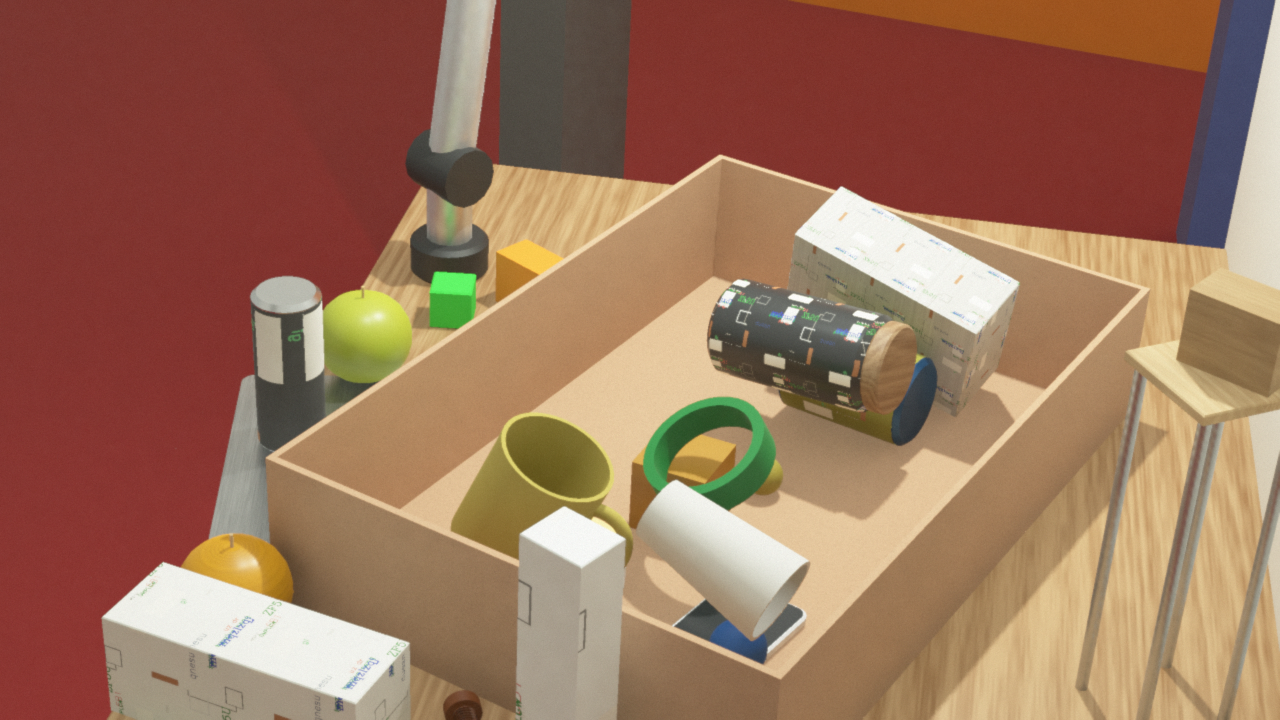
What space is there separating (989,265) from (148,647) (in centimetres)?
77.9

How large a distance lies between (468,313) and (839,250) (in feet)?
1.09

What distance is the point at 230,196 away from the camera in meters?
3.81

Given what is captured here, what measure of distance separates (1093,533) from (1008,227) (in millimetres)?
504

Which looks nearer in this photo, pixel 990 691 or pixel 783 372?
pixel 990 691

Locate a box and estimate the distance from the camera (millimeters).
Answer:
(245, 657), 1355 millimeters

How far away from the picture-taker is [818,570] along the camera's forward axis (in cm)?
158.7

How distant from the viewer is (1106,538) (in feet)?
4.67

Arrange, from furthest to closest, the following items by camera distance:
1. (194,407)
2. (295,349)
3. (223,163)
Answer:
(223,163) → (194,407) → (295,349)

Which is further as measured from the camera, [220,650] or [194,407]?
[194,407]

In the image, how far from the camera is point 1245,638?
1422 mm

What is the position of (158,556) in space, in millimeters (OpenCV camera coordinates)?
(-642, 262, 2901)

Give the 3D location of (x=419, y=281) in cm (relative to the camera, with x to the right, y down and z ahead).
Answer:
(-19.6, -7.0, 193.9)

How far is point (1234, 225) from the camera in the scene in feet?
6.66

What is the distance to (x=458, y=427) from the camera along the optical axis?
5.462ft

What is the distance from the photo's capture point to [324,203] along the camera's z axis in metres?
3.81

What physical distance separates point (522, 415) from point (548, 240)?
1.842 ft

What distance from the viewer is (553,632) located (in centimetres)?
128.2
